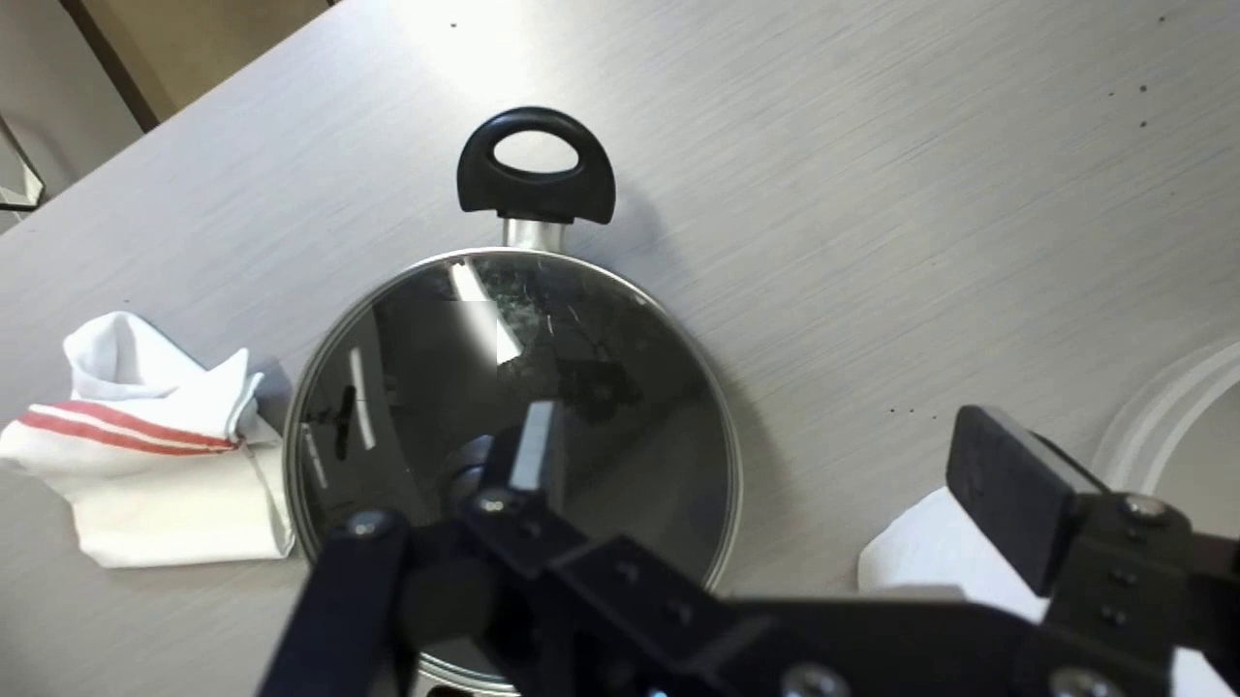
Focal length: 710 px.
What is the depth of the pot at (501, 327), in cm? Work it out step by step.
Physical span ≈ 19.3 cm
Edge pixels: (332, 328), (699, 353)
Span in the image = sqrt((699 - 332)^2 + (353 - 328)^2) = 368 px
Depth = focal length * physical span / span in the image = 710 * 19.3 / 368 = 37.2 cm
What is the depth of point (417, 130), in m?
0.463
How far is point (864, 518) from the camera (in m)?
0.478
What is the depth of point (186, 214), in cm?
48.2
